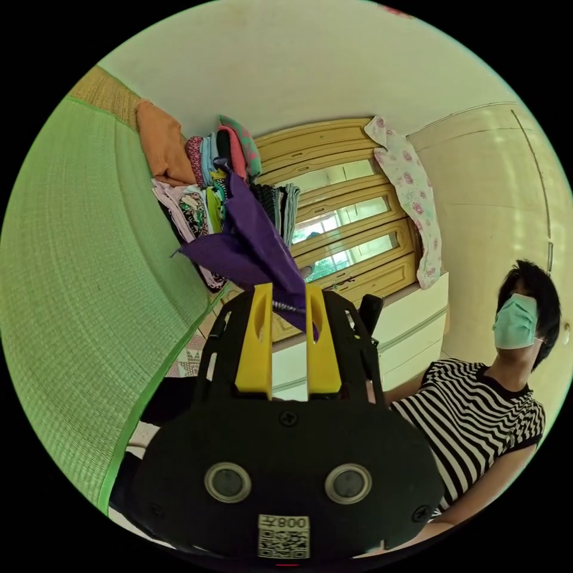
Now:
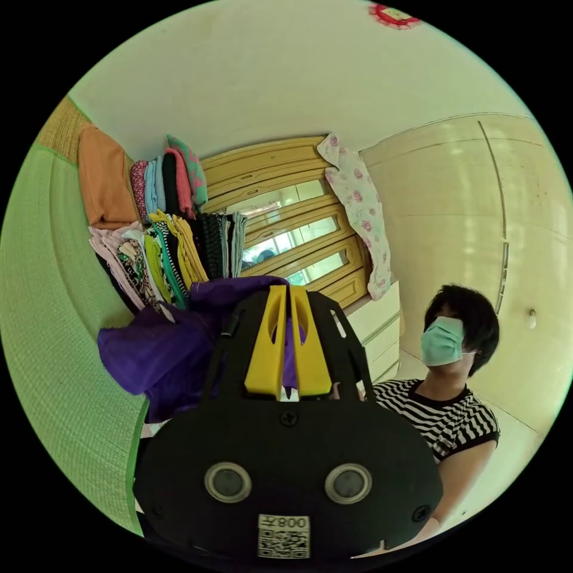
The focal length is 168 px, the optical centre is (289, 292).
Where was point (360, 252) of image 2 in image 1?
[410, 235]
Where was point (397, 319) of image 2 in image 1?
[443, 315]
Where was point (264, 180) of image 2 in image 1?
[314, 158]
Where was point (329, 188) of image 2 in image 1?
[379, 168]
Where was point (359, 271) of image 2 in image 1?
[409, 256]
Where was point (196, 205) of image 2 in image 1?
[250, 176]
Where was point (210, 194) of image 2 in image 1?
[264, 170]
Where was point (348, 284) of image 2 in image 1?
[397, 269]
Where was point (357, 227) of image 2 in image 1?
[408, 208]
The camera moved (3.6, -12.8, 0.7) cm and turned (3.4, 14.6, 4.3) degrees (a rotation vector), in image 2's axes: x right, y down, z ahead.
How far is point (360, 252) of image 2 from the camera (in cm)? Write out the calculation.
In image 1: (410, 235)
Lens distortion: too large to triangulate
Estimated depth ≈ 169.8 cm
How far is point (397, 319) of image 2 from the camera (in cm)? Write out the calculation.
In image 1: (443, 315)
Lens distortion: too large to triangulate
Estimated depth ≈ 228.6 cm
